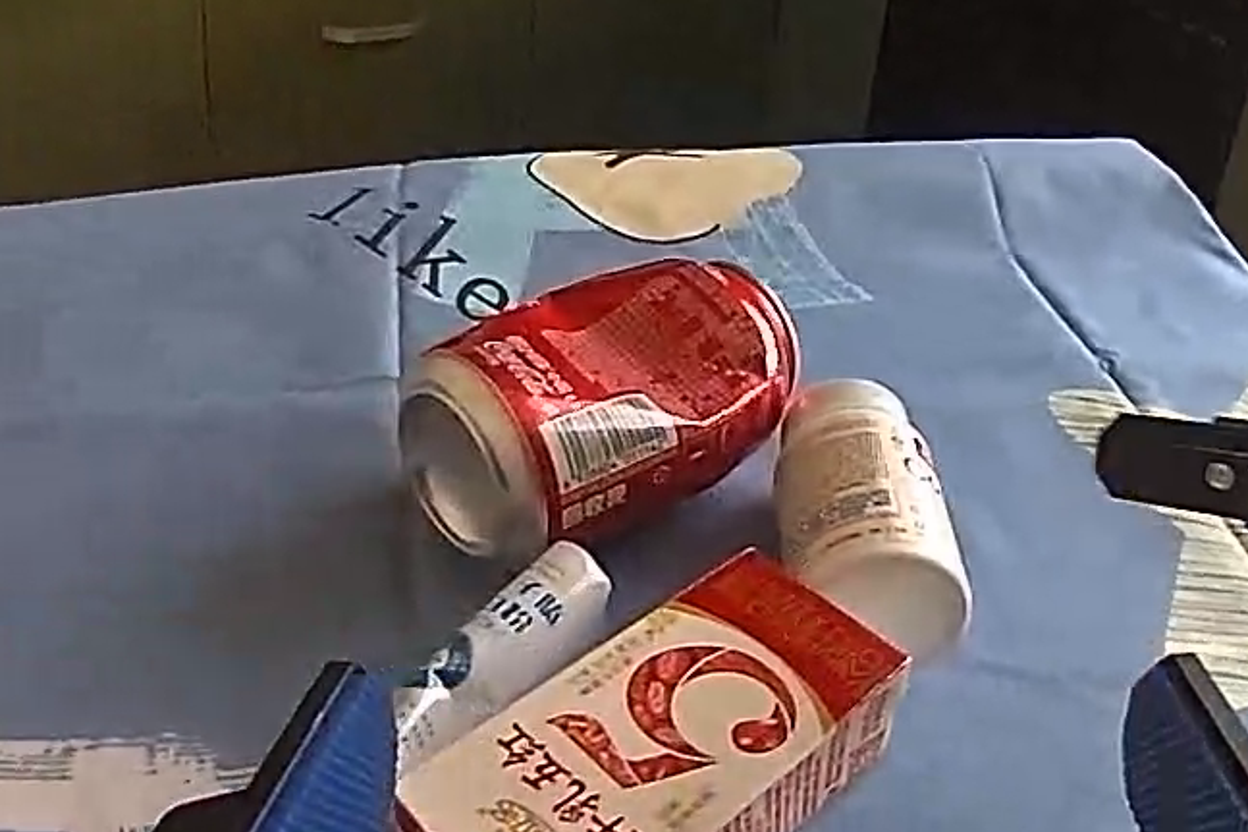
Question: The red can at [612, 396] — how wide is it in reality?
A: 44 mm
B: 71 mm
Answer: B

Question: In the real world, how long is the red can at [612, 396]?
A: 210 mm
B: 122 mm
C: 360 mm
D: 71 mm
Answer: B

Question: For this image, determine the depth of the small white bottle at [868, 537].
A: 140 mm
B: 67 mm
C: 32 mm
D: 295 mm
Answer: D

